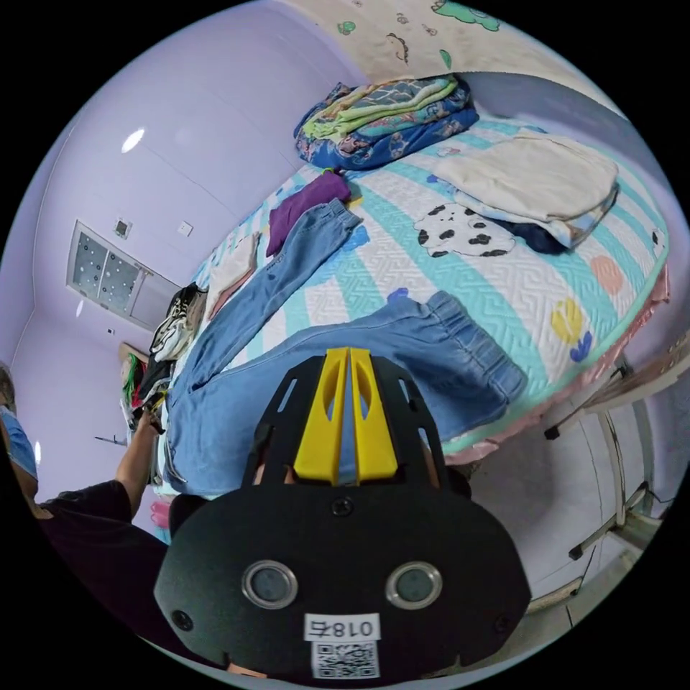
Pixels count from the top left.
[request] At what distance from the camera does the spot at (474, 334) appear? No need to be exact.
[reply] ~0.23 metres
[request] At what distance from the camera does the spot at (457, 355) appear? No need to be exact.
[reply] ~0.23 metres
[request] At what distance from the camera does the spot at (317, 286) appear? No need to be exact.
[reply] ~0.48 metres
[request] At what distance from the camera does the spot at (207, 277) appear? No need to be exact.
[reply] ~1.32 metres
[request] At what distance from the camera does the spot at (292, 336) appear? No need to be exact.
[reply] ~0.43 metres
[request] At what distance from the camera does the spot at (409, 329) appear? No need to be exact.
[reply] ~0.27 metres
